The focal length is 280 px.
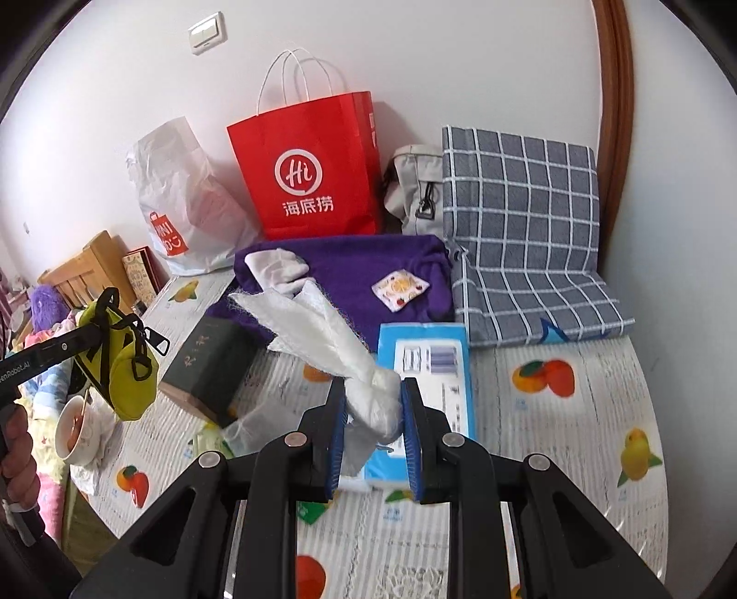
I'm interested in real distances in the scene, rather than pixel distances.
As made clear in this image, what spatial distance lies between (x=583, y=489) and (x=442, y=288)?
29.7 centimetres

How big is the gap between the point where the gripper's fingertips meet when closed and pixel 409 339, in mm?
148

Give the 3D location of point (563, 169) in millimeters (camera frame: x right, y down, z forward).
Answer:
(290, -222, 324)

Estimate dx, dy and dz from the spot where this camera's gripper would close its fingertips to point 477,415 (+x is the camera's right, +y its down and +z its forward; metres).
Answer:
(0.104, 0.068, 0.135)

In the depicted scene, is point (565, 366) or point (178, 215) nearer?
point (565, 366)

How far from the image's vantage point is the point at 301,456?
0.227 feet

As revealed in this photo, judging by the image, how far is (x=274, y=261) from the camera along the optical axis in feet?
1.425

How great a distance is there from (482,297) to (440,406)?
0.177 metres

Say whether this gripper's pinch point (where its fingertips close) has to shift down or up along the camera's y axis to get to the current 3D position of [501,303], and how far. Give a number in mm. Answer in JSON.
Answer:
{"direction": "up", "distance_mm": 50}

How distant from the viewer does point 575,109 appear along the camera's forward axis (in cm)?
34.0

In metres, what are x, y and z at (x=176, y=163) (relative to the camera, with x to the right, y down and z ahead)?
(-0.334, -0.252, 0.340)

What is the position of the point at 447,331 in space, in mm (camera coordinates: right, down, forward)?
(71, 18, 274)

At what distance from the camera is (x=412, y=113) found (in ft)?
1.390

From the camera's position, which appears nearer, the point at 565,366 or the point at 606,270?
the point at 565,366

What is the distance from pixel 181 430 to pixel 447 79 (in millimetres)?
689

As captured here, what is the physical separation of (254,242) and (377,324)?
0.339 m

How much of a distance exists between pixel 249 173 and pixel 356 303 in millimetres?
305

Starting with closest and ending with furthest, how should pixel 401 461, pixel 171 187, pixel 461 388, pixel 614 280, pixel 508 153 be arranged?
pixel 401 461, pixel 461 388, pixel 508 153, pixel 171 187, pixel 614 280

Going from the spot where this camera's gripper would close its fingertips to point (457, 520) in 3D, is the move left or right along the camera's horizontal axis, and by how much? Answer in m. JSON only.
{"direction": "right", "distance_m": 0.016}

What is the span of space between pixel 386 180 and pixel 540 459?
1.691 ft

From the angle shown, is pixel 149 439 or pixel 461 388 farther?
pixel 149 439

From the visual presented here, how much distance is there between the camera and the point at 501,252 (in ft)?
1.229

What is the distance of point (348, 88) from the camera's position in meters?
0.398

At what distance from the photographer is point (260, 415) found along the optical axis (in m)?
0.275

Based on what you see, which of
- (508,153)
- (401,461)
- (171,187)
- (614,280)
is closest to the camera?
(401,461)

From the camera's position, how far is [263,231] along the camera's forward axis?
1.783 ft

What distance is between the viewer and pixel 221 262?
0.498 m
